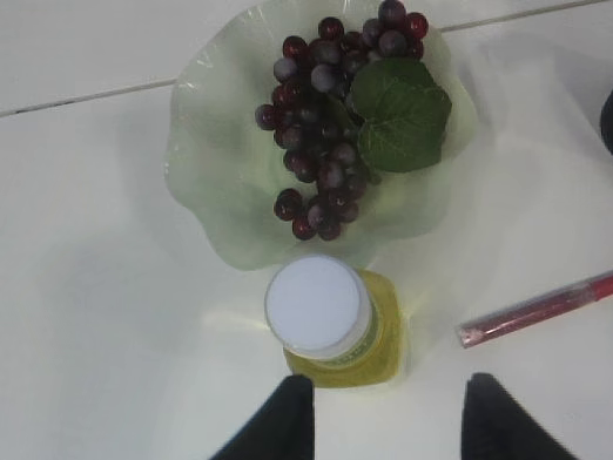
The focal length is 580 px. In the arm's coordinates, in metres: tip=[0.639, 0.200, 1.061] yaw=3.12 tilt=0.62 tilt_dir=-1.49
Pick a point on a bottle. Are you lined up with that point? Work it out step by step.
Bottle: pixel (335, 319)
Where the gripper would land, going straight down: (410, 411)
Gap right in the picture ≈ -0.026 m
Gap up in the picture ≈ 0.033 m
Picture right, in the arm's axes = (cos(yaw), sin(yaw)) = (cos(3.12), sin(3.12)) = (-1.000, 0.022)
Picture up, in the arm's axes = (-sin(yaw), cos(yaw)) = (-0.022, -1.000)
Move = gap right × picture right + gap up × picture up = -0.026 × (-1.000, 0.022) + 0.033 × (-0.022, -1.000) = (0.025, -0.034) m
New position = tip + move = (0.639, 0.200) + (0.025, -0.034) = (0.664, 0.166) m
Length of the move = √(0.025² + (-0.034)²) = 0.042 m
Lined up (within 0.02 m)? 0.042 ≥ 0.02, so no
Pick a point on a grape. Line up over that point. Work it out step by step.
Grape: pixel (264, 112)
Where the gripper would land, going straight down: (410, 411)
Gap right in the picture ≈ -0.106 m
Gap up in the picture ≈ 0.212 m
Picture right, in the arm's axes = (cos(yaw), sin(yaw)) = (cos(3.12), sin(3.12)) = (-1.000, 0.022)
Picture up, in the arm's axes = (-sin(yaw), cos(yaw)) = (-0.022, -1.000)
Move = gap right × picture right + gap up × picture up = -0.106 × (-1.000, 0.022) + 0.212 × (-0.022, -1.000) = (0.101, -0.214) m
New position = tip + move = (0.639, 0.200) + (0.101, -0.214) = (0.740, -0.014) m
Length of the move = √(0.101² + (-0.214)²) = 0.237 m
Lined up to begin with (within 0.02 m)? 0.237 ≥ 0.02, so no
